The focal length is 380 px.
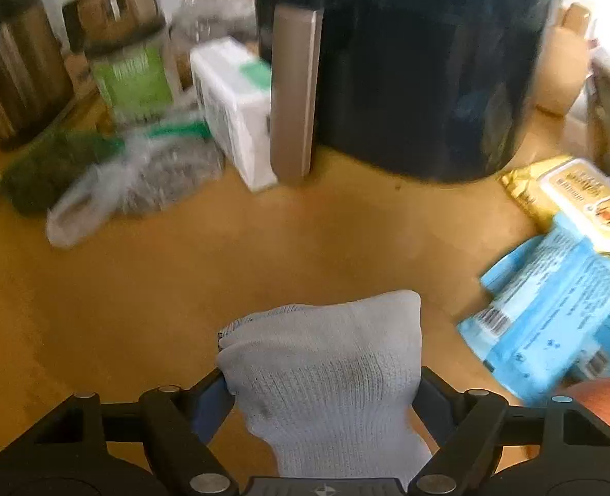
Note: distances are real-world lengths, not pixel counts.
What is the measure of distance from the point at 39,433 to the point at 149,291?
0.712 ft

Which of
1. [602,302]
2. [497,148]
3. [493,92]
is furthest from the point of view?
[497,148]

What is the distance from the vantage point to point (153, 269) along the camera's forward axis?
11.10 inches

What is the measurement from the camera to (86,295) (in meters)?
0.27

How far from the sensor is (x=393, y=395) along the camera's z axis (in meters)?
0.11

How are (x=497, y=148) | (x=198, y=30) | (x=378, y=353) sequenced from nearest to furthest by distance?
1. (x=378, y=353)
2. (x=497, y=148)
3. (x=198, y=30)

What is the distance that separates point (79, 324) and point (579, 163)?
435 mm

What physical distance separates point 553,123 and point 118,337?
506 millimetres

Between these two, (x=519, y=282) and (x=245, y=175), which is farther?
(x=245, y=175)

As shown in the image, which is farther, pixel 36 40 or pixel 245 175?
pixel 36 40

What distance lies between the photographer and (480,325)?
21.9 cm

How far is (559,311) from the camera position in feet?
0.66

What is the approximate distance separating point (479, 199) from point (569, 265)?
0.11 metres

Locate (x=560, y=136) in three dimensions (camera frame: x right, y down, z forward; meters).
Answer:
(0.297, -0.139, 0.369)

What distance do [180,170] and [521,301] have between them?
0.960 ft

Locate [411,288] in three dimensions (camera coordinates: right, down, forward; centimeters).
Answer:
(7.2, 2.7, 25.6)

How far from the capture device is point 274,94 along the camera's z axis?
0.816 feet

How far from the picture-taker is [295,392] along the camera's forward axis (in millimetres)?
109

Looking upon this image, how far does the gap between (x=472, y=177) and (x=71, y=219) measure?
0.35 m

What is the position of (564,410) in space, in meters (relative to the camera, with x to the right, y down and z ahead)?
(0.062, 0.038, 0.071)

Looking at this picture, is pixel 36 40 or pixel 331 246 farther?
pixel 36 40

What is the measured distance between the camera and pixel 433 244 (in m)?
0.28

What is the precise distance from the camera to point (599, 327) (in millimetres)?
201
